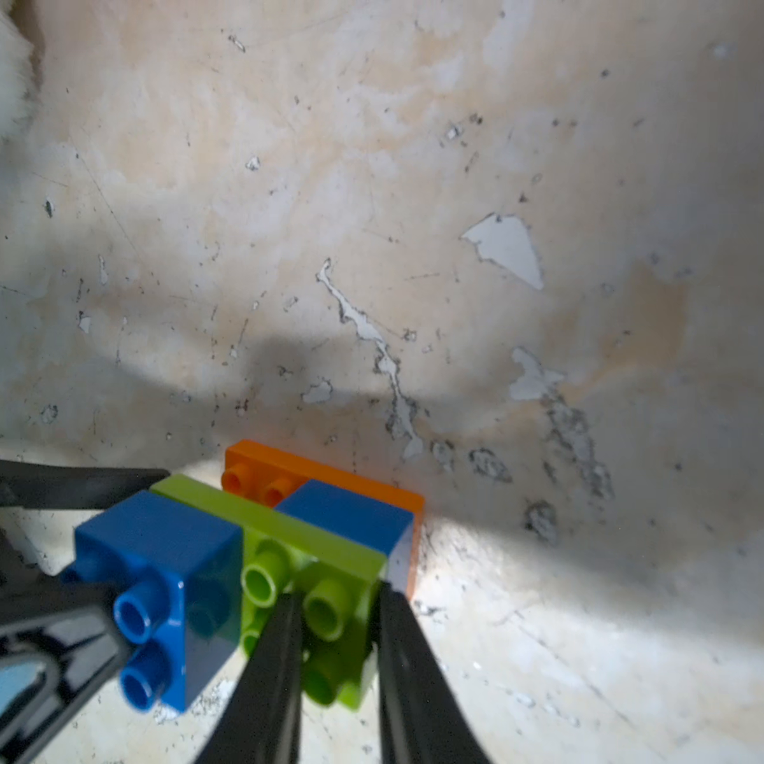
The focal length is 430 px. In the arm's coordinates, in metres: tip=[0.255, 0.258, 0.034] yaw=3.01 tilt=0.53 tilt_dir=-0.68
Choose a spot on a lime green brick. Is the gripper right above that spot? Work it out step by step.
Lime green brick: pixel (295, 558)
Where the gripper would land: (329, 617)
Offset right in the picture ≈ -0.005 m
Offset up in the picture ≈ 0.016 m
Picture right, in the arm's axes = (cos(yaw), sin(yaw)) = (cos(3.01), sin(3.01)) = (-0.991, 0.131)
Picture up, in the arm's axes = (-sin(yaw), cos(yaw)) = (-0.131, -0.991)
Move = offset right × picture right + offset up × picture up = -0.005 × (-0.991, 0.131) + 0.016 × (-0.131, -0.991) = (0.003, -0.017) m
Target = tip + move = (0.255, 0.258) + (0.003, -0.017) = (0.258, 0.241) m
Length of the move = √(0.003² + (-0.017)²) = 0.017 m
Lined up (within 0.02 m)? 0.017 < 0.02, so yes
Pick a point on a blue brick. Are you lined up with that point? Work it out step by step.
Blue brick: pixel (193, 632)
Where the gripper would land: (329, 617)
Offset right in the picture ≈ -0.022 m
Offset up in the picture ≈ 0.003 m
Picture right, in the arm's axes = (cos(yaw), sin(yaw)) = (cos(3.01), sin(3.01)) = (-0.991, 0.131)
Picture up, in the arm's axes = (-sin(yaw), cos(yaw)) = (-0.131, -0.991)
Move = offset right × picture right + offset up × picture up = -0.022 × (-0.991, 0.131) + 0.003 × (-0.131, -0.991) = (0.021, -0.006) m
Target = tip + move = (0.255, 0.258) + (0.021, -0.006) = (0.276, 0.252) m
Length of the move = √(0.021² + (-0.006)²) = 0.022 m
Lined up (within 0.02 m)? 0.022 ≥ 0.02, so no
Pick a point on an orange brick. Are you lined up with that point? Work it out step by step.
Orange brick: pixel (265, 473)
Where the gripper would land: (329, 617)
Offset right in the picture ≈ -0.030 m
Offset up in the picture ≈ 0.019 m
Picture right, in the arm's axes = (cos(yaw), sin(yaw)) = (cos(3.01), sin(3.01)) = (-0.991, 0.131)
Picture up, in the arm's axes = (-sin(yaw), cos(yaw)) = (-0.131, -0.991)
Move = offset right × picture right + offset up × picture up = -0.030 × (-0.991, 0.131) + 0.019 × (-0.131, -0.991) = (0.027, -0.023) m
Target = tip + move = (0.255, 0.258) + (0.027, -0.023) = (0.282, 0.235) m
Length of the move = √(0.027² + (-0.023)²) = 0.035 m
Lined up (within 0.02 m)? 0.035 ≥ 0.02, so no
